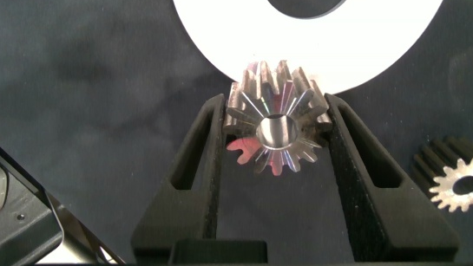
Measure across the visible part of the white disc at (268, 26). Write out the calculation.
True span: about 12.4 cm
Endpoints: (184, 26), (426, 26)
Span in the image = 426 - 184 = 242 px
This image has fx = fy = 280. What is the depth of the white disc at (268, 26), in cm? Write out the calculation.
Distance = focal length * true span / span in the image = 280 * 12.4 / 242 = 14.3 cm
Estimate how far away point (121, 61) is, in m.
0.161
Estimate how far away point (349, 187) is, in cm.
8.9
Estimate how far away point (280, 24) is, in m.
0.144
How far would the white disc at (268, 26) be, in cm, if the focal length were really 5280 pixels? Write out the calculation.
Distance = focal length * true span / span in the image = 5280 * 12.4 / 242 = 270.5 cm
